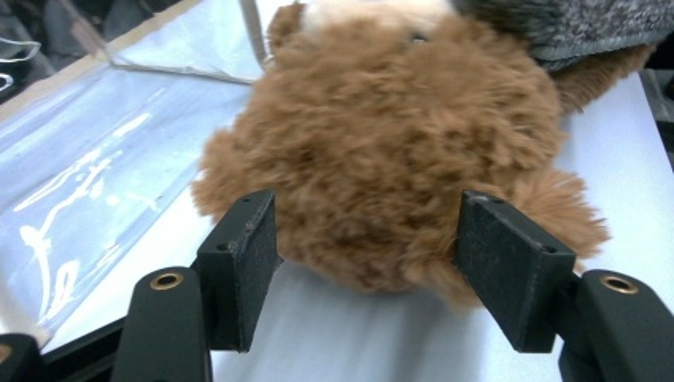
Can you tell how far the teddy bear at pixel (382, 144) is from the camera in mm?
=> Around 94 millimeters
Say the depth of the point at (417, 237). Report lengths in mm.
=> Around 96 millimeters
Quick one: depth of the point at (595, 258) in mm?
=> Around 174 millimeters
